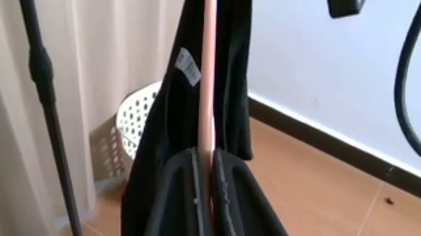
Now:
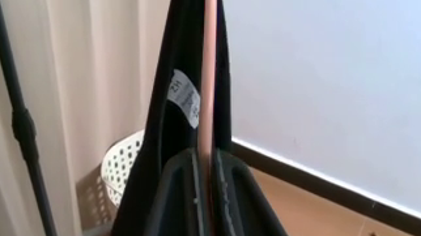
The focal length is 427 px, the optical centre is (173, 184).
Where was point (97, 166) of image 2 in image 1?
[112, 116]
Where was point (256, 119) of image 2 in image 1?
[276, 76]
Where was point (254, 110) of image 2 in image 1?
[275, 64]
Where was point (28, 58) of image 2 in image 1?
out of view
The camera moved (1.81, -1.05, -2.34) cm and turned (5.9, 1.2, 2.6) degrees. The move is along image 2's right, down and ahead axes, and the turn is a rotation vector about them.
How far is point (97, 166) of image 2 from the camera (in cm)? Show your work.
Same point in image 1: (112, 116)
Lens distortion: small
Without the rotation = (112, 116) rotated by (-5.9, -1.2, -2.6) degrees = (102, 163)
Disparity in x = 102 - 97 = 5 px, too small to triangulate
Estimated depth ≈ 137.0 cm
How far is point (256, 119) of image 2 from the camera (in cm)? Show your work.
Same point in image 1: (276, 76)
Lens distortion: small
Without the rotation = (276, 76) rotated by (-5.9, -1.2, -2.6) degrees = (261, 118)
Disparity in x = 261 - 256 = 5 px, too small to triangulate
Estimated depth ≈ 173.6 cm
